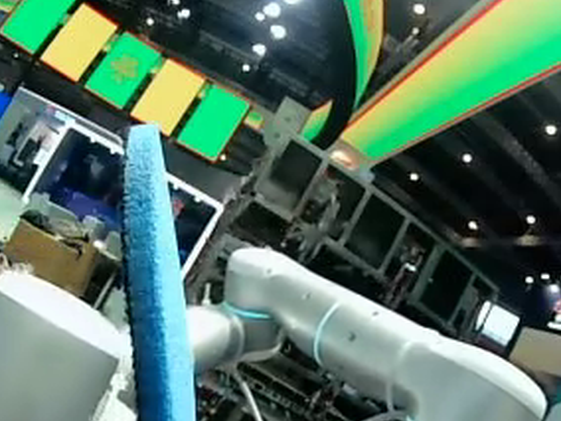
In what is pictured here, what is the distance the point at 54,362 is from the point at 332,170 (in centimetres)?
233.8

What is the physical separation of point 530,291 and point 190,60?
26.201 feet

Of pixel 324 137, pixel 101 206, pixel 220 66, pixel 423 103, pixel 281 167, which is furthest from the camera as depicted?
pixel 220 66

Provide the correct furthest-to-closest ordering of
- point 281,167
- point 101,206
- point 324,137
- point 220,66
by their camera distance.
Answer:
point 220,66, point 324,137, point 101,206, point 281,167

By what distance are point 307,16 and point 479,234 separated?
17.103 ft

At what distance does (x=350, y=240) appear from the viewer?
8.006 feet

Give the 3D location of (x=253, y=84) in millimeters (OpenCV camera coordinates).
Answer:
(-441, -2473, 7909)

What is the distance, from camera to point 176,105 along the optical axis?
7.321 metres

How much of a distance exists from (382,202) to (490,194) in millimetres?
5663

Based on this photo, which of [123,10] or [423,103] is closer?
[423,103]

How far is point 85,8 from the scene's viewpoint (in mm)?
6716

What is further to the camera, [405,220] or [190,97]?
[190,97]

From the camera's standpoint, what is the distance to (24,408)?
0.540 ft

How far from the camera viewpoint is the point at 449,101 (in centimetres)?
513.0

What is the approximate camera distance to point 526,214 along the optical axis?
677.6 centimetres

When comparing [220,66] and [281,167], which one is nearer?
[281,167]

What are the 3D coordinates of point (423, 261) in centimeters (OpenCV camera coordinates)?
(89.9, 28.4, 249.6)

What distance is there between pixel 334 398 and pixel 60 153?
6.274 metres

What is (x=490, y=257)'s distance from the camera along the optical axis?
7809mm

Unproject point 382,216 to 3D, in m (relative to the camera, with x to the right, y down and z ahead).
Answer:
(0.616, 0.020, 2.489)

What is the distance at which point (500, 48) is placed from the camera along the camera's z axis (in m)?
4.001

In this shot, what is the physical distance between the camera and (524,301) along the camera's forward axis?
720.5 cm

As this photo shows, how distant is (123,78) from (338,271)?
20.610 feet
